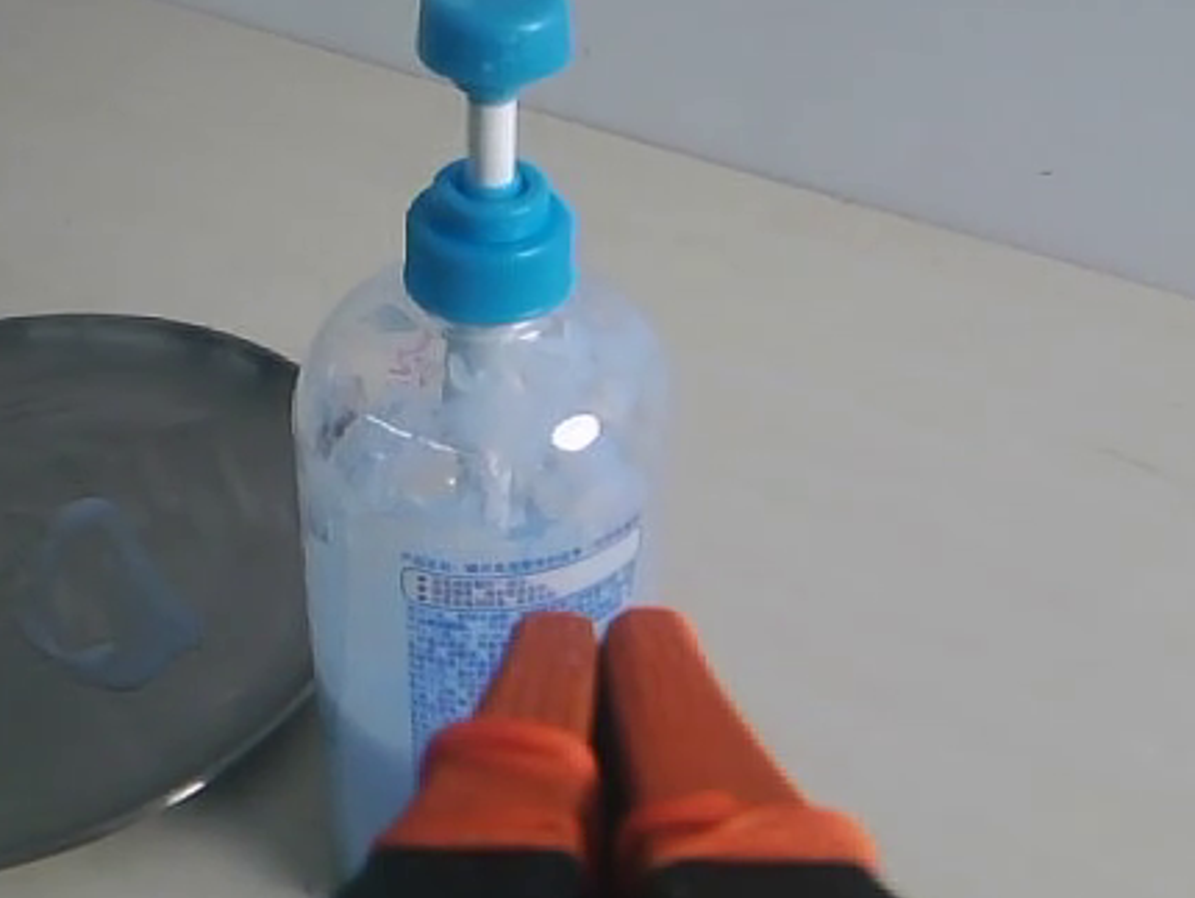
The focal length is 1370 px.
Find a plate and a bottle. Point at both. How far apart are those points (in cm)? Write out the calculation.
Plate: pixel (4, 554), depth ≈ 48.3 cm
Bottle: pixel (484, 387), depth ≈ 28.2 cm
Offset in the image plane ≈ 19.4 cm
Depth offset = 48.3 - 28.2 = 20.1 cm
Distance = √(offset in the image plane² + depth offset²) = √(19.4² + 20.1²) = 27.9 cm
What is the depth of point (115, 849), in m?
0.397
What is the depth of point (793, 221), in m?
0.687
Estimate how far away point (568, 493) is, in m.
0.286
